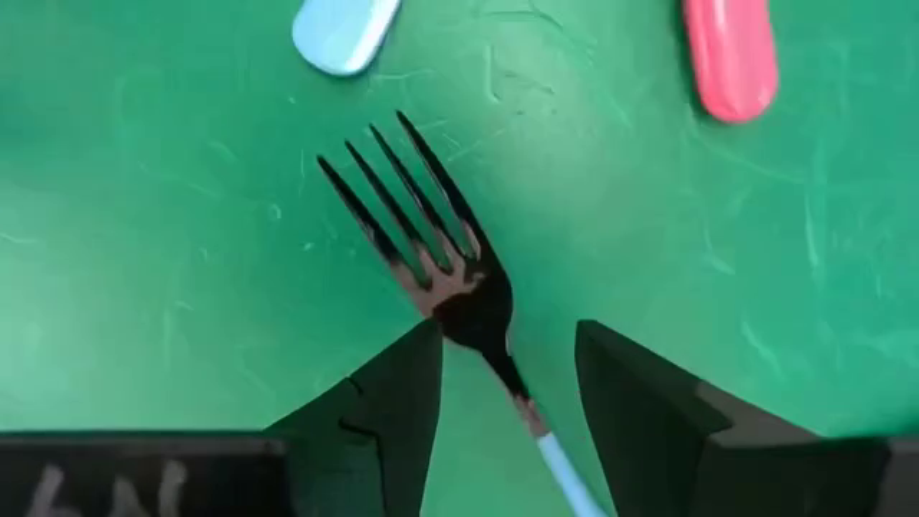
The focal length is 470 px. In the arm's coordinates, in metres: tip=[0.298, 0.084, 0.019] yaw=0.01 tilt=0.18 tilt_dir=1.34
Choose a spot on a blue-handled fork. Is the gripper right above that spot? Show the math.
Blue-handled fork: at (467, 293)
Where the gripper would land: (502, 317)
Offset right in the image ≈ -0.010 m
Offset up in the image ≈ 0.007 m
Image right, in the arm's axes = (cos(yaw), sin(yaw)) = (cos(0.01), sin(0.01)) = (1.000, 0.010)
Image up, in the arm's axes = (-sin(yaw), cos(yaw)) = (-0.010, 1.000)
Move = offset right * image right + offset up * image up = -0.010 * (1.000, 0.010) + 0.007 * (-0.010, 1.000) = (-0.010, 0.007) m
Goal = tip + move = (0.298, 0.084) + (-0.010, 0.007) = (0.288, 0.091) m
Distance to move = sqrt((-0.010)^2 + 0.007^2) = 0.012 m
Lined up (within 0.02 m)? 0.012 < 0.02, so yes
